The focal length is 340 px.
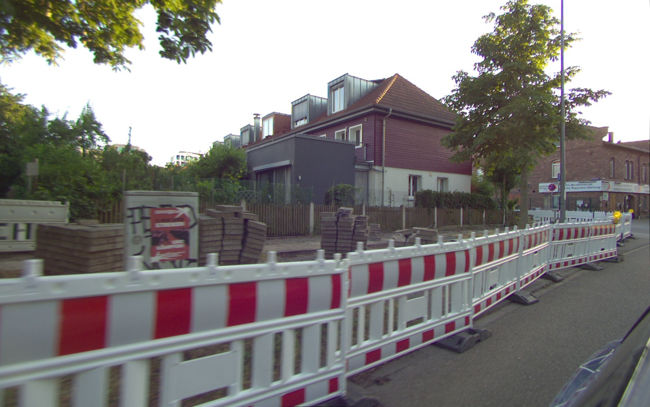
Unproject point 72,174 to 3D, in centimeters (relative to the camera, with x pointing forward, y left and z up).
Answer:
(820, 606, 58)

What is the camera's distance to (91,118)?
1768cm

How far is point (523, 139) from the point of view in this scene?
10.9 metres

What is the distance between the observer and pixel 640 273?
288 inches

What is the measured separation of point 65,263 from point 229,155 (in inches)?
445

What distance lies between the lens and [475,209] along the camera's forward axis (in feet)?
63.4

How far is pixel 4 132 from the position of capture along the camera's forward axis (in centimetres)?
2695

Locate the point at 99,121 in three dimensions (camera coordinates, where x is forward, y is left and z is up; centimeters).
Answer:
(1849, 1216, 410)

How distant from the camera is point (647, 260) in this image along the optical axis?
356 inches

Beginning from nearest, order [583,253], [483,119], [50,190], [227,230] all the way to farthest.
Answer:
[227,230] < [50,190] < [583,253] < [483,119]

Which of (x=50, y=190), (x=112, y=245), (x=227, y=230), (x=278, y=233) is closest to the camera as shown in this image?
(x=112, y=245)

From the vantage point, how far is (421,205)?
16.3 meters

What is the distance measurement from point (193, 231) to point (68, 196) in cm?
510

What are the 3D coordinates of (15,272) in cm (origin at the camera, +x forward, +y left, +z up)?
(467, 424, -97)

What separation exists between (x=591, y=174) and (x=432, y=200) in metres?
29.3

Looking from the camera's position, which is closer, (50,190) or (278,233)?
(50,190)

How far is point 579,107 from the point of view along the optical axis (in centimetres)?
1207

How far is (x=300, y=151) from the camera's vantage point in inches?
595

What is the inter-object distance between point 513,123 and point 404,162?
816 centimetres

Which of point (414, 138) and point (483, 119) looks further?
point (414, 138)

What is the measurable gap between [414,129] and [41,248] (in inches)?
684

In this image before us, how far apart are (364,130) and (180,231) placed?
1495 centimetres

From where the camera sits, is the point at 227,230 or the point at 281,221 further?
the point at 281,221
